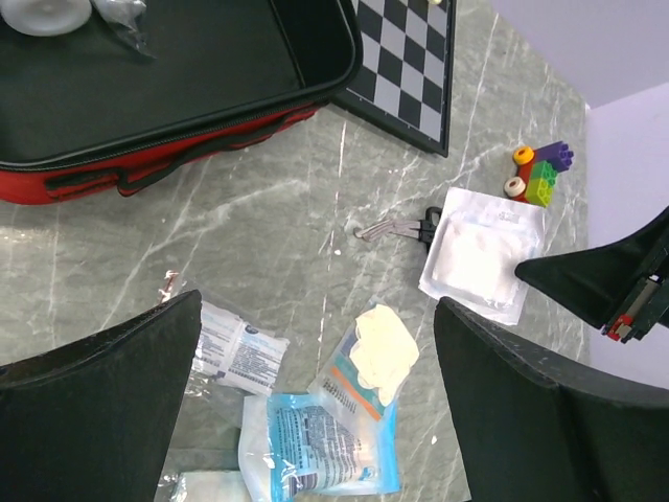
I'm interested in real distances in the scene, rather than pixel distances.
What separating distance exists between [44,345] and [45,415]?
0.227 meters

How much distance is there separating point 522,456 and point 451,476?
45.9 cm

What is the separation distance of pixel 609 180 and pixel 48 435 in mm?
952

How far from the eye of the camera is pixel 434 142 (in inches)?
18.81

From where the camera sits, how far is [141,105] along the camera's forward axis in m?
0.284

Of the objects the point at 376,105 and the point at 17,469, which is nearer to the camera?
the point at 17,469

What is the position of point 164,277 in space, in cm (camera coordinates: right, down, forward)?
(-12.4, 1.8, 30.0)

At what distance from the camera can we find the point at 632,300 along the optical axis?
0.284 meters

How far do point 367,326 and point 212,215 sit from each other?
185 mm

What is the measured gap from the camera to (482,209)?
1.243 feet

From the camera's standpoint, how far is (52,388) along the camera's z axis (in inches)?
2.80

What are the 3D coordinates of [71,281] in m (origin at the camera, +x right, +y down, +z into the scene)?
(-0.171, 0.018, 0.265)

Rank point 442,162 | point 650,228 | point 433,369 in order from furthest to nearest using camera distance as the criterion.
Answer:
point 442,162, point 433,369, point 650,228

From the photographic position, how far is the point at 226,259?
1.086ft

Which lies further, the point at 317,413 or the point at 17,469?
the point at 317,413

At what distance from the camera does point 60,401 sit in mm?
73

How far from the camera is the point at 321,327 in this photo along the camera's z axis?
381 mm

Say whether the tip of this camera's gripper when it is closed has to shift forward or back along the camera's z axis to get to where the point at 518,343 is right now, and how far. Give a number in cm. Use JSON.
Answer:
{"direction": "back", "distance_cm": 5.1}

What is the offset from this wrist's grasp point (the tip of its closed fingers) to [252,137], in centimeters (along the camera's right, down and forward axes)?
(-4.9, -9.7, 13.0)

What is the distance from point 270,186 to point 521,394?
310 mm

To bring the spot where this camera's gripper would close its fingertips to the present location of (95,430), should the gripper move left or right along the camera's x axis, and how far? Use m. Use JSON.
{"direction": "left", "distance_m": 0.044}

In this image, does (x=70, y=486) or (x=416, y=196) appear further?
(x=416, y=196)

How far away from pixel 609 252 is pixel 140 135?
329mm

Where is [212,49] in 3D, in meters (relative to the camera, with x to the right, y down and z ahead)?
(-0.093, -0.158, 0.315)

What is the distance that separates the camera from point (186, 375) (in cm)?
13.5

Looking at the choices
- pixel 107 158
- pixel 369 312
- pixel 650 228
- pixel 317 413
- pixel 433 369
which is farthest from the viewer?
pixel 433 369

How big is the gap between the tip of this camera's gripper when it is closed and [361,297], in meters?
0.268
